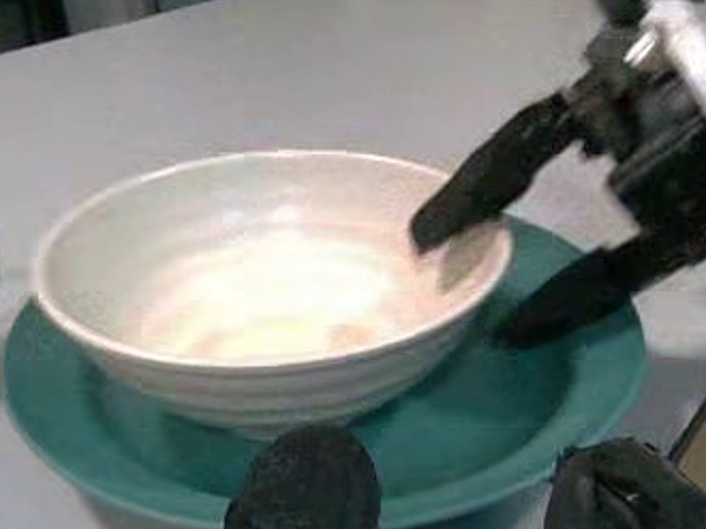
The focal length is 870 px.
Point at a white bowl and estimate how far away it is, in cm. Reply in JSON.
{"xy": [255, 288], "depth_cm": 35.0}
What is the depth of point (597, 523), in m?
0.078
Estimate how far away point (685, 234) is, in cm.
28.1
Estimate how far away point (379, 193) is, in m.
0.347
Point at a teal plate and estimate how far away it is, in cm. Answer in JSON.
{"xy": [482, 431], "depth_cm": 30.5}
